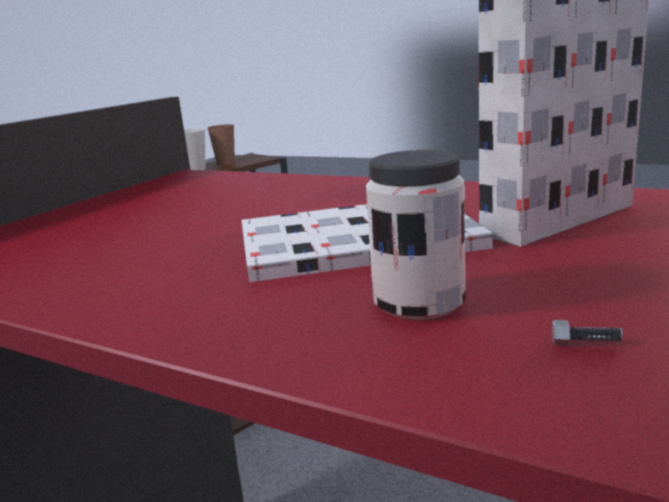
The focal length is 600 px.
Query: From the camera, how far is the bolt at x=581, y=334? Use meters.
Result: 0.42 m
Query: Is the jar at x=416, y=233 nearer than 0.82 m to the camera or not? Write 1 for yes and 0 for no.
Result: 1
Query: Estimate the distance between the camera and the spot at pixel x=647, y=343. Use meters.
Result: 0.42 m
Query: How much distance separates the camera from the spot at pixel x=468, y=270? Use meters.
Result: 0.57 m
